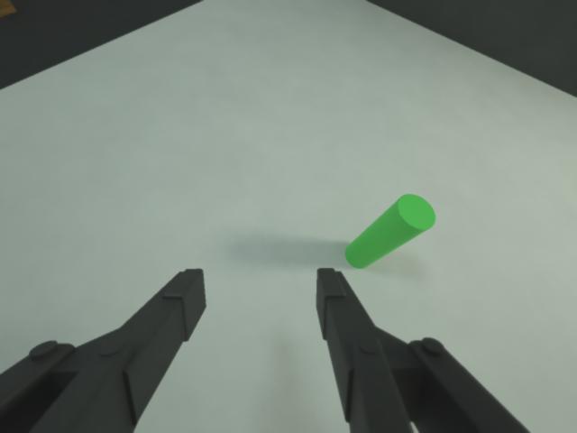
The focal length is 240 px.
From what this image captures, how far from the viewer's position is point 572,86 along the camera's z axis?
0.46m

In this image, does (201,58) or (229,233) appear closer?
(229,233)

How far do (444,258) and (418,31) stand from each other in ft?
1.65

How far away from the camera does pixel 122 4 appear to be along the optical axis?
1.65 metres

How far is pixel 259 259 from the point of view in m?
0.21

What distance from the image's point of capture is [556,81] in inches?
18.24

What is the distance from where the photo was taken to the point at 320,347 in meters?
0.18

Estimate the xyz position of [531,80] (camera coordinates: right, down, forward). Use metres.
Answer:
(0.480, -0.268, 0.468)

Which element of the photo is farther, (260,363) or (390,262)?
(390,262)

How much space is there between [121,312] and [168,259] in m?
0.05

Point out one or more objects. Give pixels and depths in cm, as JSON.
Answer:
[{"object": "cylinder", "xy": [391, 230], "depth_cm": 15.7}]

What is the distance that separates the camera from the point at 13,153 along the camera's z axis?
0.708 ft

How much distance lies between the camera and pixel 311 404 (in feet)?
0.55

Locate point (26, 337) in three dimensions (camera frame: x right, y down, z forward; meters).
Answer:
(-0.174, 0.081, 0.157)

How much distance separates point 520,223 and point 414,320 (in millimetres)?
201

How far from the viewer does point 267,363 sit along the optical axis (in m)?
0.17

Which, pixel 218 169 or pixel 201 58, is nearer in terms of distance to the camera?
pixel 218 169

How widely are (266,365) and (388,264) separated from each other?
0.14m
